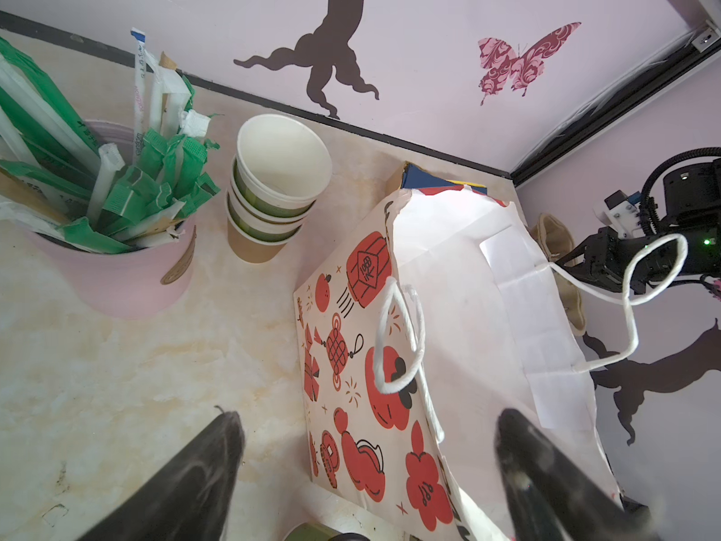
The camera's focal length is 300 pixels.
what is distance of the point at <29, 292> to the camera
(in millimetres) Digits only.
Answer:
293
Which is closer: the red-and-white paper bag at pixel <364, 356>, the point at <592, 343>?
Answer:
red-and-white paper bag at pixel <364, 356>
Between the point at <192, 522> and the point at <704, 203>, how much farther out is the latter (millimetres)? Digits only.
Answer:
278
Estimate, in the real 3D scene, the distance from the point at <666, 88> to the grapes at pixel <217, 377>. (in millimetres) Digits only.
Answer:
Not in the image
